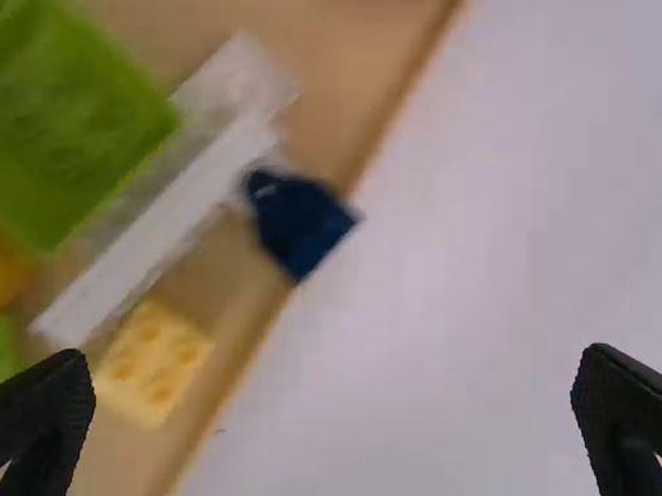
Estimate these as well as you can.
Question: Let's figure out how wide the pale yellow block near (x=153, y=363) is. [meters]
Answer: 0.033 m.

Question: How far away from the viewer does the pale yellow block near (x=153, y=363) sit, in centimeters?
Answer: 18.6 cm.

